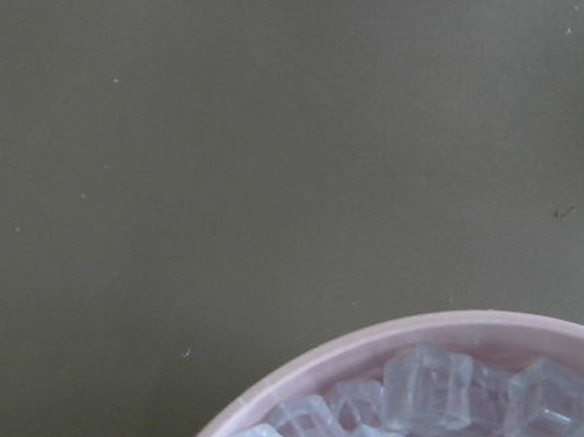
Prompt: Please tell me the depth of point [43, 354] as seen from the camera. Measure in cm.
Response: Looks like 26.0 centimeters.

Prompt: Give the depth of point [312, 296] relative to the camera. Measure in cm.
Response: Close to 26.3 centimeters.

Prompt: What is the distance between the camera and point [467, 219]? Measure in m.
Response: 0.269 meters, roughly.

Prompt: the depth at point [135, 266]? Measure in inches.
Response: The camera is 10.5 inches from point [135, 266].

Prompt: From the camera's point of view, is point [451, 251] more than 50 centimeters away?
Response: No.

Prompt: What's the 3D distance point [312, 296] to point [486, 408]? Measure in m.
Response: Looks like 0.094 meters.

